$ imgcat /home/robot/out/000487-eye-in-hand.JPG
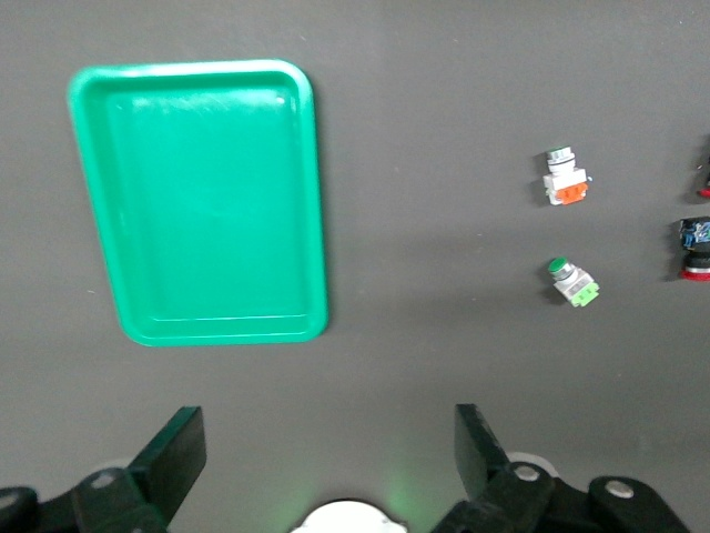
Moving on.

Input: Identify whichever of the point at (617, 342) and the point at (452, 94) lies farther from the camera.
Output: The point at (617, 342)
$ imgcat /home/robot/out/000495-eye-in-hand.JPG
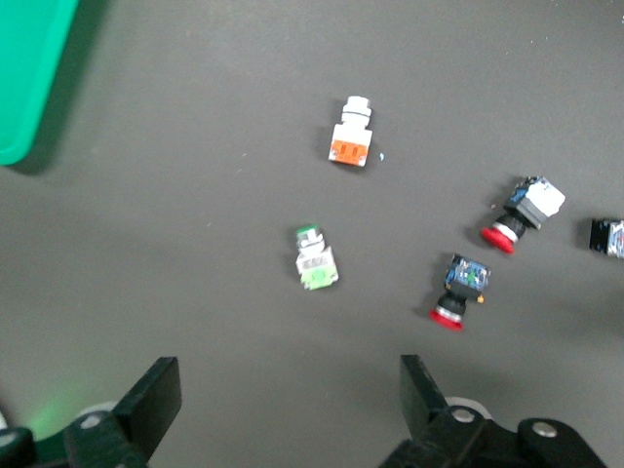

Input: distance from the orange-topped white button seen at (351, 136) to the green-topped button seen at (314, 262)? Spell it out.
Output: One hundred thirty-one millimetres
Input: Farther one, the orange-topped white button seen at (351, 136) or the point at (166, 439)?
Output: The point at (166, 439)
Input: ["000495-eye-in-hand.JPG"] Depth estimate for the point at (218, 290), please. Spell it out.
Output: Four hundred thirty-four millimetres
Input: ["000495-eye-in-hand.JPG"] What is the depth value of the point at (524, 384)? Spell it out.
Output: Four hundred thirty-nine millimetres
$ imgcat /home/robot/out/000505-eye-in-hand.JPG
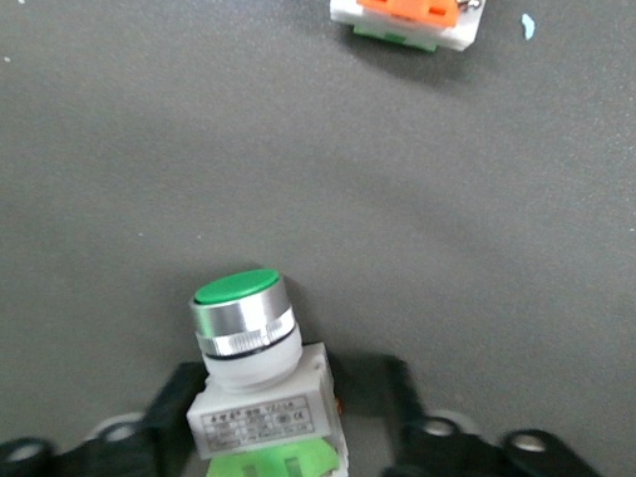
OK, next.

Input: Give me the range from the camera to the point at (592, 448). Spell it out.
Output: One hundred fifty-six millimetres
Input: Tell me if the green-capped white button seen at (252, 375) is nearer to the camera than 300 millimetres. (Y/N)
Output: Y
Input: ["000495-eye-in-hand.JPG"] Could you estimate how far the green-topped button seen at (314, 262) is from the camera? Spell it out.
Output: Three hundred ninety-three millimetres
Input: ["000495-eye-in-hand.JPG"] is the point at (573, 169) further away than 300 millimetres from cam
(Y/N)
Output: Y
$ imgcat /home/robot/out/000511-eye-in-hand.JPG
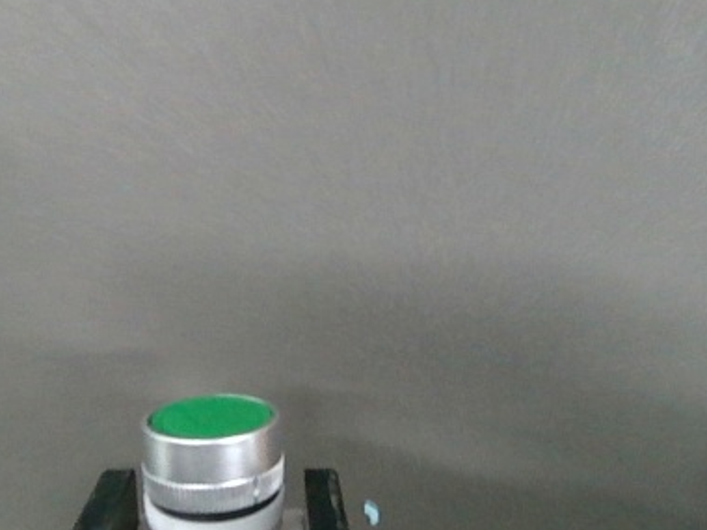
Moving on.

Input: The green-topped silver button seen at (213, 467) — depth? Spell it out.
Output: One hundred thirty-one millimetres
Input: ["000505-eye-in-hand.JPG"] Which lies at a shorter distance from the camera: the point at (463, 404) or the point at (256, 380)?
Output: The point at (256, 380)
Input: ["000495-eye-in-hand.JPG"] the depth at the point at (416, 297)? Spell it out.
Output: Four hundred twenty-four millimetres
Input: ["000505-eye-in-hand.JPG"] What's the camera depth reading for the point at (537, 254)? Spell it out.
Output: One hundred forty-five millimetres
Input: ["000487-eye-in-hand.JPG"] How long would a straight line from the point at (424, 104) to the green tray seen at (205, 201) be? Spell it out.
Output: Two hundred eighty-five millimetres
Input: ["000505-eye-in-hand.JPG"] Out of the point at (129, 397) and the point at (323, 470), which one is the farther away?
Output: The point at (129, 397)
